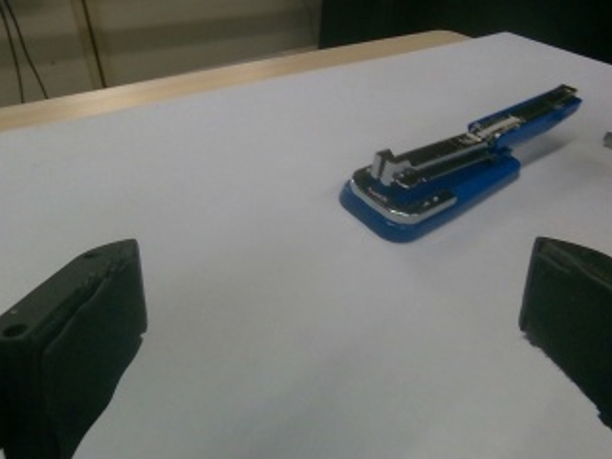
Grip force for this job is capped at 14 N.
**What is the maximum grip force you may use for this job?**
The grip force is capped at 14 N.

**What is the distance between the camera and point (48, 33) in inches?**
roughly 45.2 in

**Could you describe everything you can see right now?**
A blue and silver stapler lies opened out on a white surface with a light wood edge behind it. Two dark gripper fingers show at the lower left and lower right. Beyond the edge, the background is dim, with some thin dark cables at the upper left.

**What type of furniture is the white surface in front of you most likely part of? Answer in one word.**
Table

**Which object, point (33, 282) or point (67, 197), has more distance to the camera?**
point (67, 197)

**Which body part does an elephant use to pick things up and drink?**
Its trunk

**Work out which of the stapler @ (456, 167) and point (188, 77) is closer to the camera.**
the stapler @ (456, 167)

